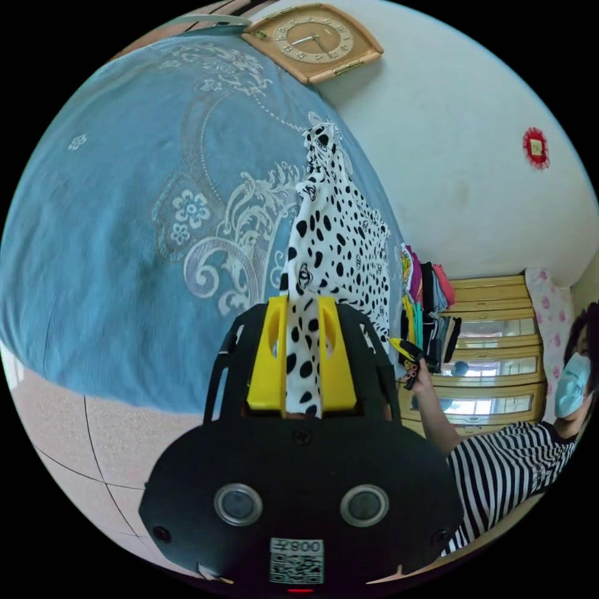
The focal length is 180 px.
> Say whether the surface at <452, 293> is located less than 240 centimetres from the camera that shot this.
yes
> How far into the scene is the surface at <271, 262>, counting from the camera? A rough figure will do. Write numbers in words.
twenty-five centimetres
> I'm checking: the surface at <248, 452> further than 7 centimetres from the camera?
no
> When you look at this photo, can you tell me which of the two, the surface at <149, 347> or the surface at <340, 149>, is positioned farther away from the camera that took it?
the surface at <340, 149>
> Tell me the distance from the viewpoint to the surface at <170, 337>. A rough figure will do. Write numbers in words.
fourteen centimetres
